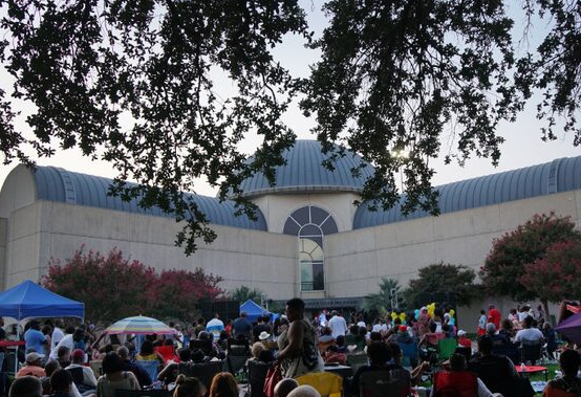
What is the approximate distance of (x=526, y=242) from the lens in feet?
118

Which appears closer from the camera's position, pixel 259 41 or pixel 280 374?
pixel 280 374

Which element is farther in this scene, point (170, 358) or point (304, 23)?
point (170, 358)

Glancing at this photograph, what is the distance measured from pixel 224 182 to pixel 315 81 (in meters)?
2.54

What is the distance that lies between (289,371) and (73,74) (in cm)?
527

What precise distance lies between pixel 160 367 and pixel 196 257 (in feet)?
107

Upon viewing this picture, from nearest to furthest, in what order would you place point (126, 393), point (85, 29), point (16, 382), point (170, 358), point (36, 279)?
point (16, 382), point (126, 393), point (85, 29), point (170, 358), point (36, 279)

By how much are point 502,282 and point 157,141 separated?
31.2 m

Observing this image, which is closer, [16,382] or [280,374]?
[16,382]

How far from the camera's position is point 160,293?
36734 mm

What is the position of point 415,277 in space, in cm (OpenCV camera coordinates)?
(922, 579, 4478)

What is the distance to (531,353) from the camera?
44.9ft

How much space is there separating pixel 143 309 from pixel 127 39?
89.3 feet

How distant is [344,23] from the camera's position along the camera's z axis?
10.5 m

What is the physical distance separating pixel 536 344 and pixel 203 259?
32.8 metres

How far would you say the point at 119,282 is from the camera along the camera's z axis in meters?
34.0

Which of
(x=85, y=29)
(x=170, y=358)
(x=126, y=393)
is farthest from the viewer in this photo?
(x=170, y=358)

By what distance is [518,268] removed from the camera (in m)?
35.7

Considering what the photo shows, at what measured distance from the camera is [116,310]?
33.5m

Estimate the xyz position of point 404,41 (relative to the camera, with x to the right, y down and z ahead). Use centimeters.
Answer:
(192, -265, 1042)

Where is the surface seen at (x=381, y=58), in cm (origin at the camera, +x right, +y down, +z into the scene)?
(154, -238, 1049)

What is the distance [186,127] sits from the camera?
379 inches

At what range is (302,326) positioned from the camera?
689 cm
